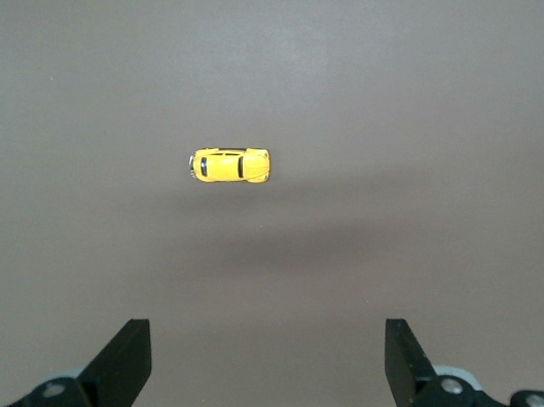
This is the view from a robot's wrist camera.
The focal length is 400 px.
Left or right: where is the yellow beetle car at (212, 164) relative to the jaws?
left
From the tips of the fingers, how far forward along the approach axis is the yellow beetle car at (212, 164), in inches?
approx. 14.9 in
